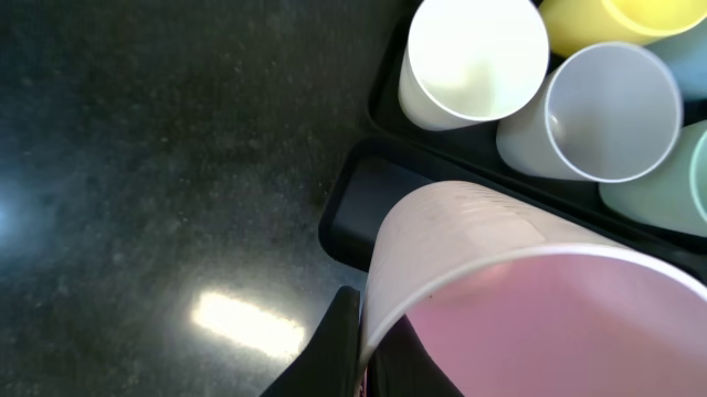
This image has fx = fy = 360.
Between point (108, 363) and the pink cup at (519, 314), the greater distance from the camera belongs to point (108, 363).
